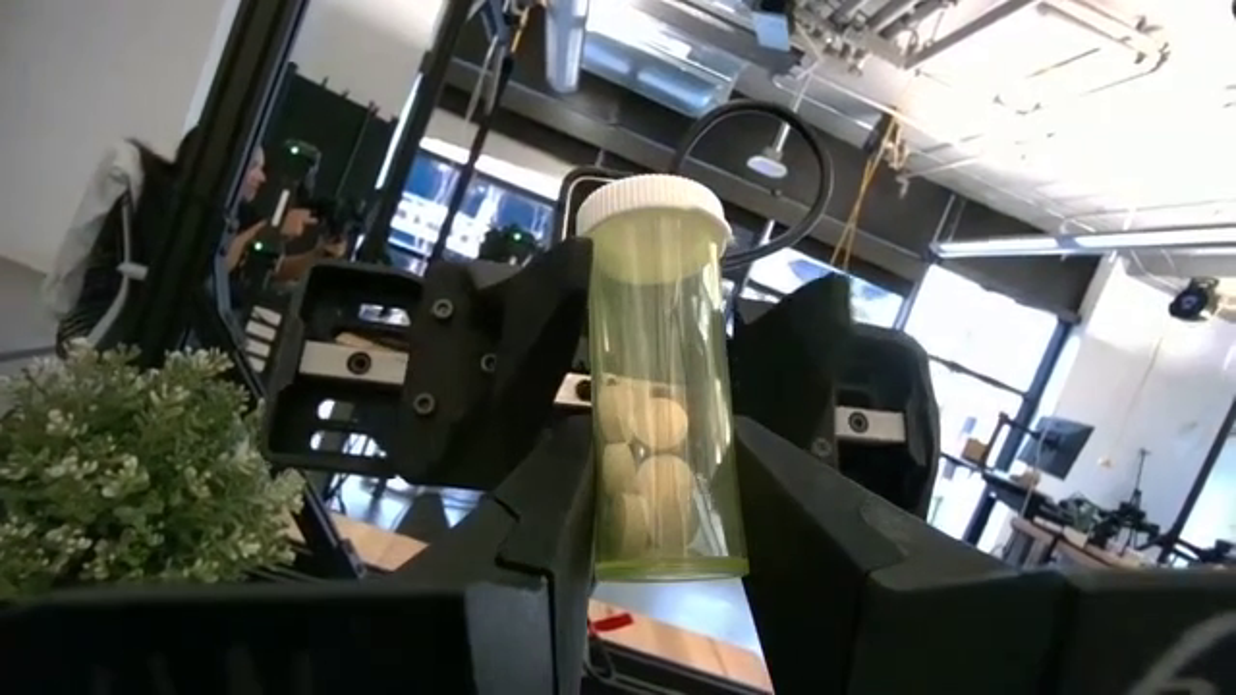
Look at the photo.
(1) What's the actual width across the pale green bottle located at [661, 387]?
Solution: 20 mm.
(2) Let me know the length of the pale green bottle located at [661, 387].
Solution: 60 mm.
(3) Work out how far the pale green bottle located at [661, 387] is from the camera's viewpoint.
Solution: 91 mm.
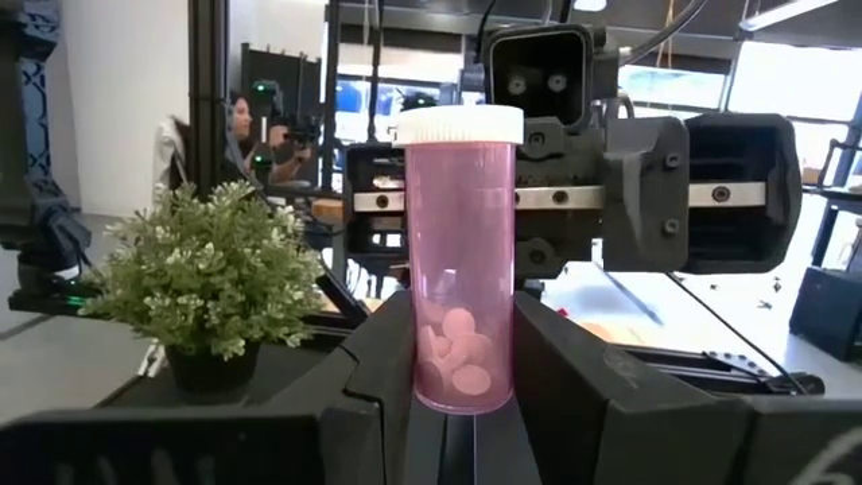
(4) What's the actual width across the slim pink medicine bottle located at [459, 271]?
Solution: 21 mm.
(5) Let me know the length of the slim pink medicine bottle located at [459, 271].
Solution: 61 mm.
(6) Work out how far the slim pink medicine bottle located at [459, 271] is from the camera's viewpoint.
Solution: 88 mm.
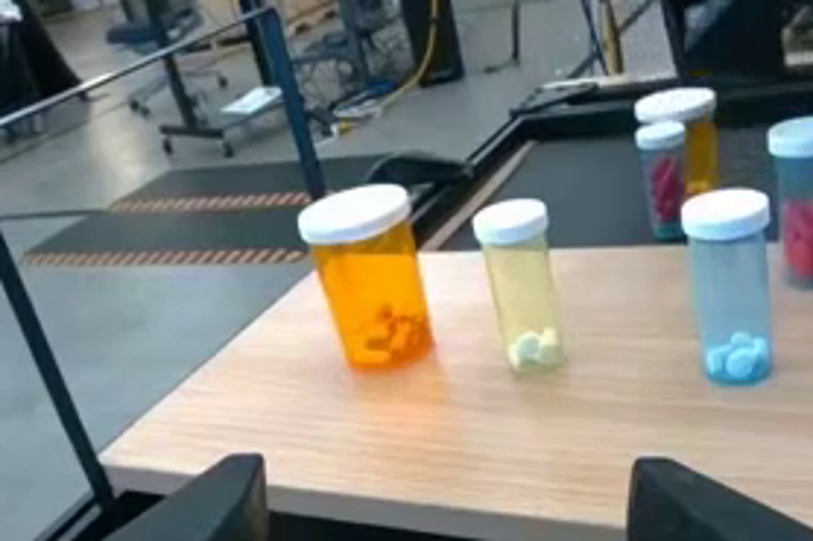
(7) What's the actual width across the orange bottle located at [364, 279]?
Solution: 40 mm.
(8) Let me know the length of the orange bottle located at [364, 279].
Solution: 75 mm.
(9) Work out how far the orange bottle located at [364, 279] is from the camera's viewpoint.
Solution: 377 mm.
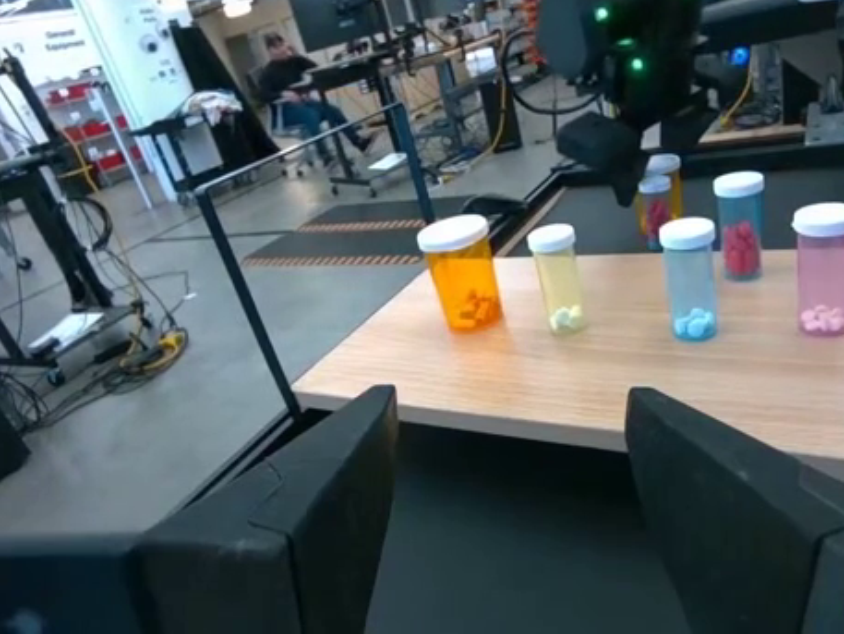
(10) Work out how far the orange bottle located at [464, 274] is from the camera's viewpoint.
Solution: 382 mm.
